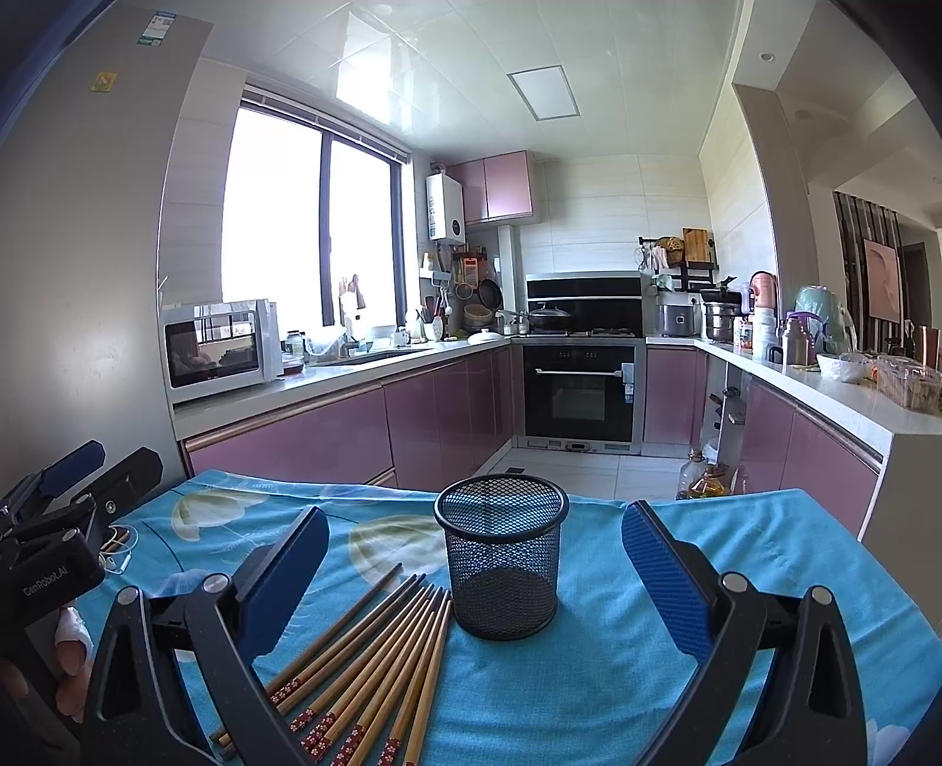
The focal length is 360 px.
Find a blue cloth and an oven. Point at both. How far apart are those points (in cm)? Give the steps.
Blue cloth: pixel (587, 690), depth ≈ 16.7 cm
Oven: pixel (583, 386), depth ≈ 232.8 cm
Gap in the image plane ≈ 73.5 cm
Depth gap = 232.8 - 16.7 = 216.1 cm
Total distance = sqrt(gap in the image plane^2 + depth gap^2) = sqrt(73.5^2 + 216.1^2) = 228.3 cm
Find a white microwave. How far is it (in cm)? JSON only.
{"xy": [214, 347], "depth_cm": 79.4}
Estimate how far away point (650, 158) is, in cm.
214.8
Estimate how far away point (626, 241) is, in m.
2.444
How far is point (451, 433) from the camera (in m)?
1.743
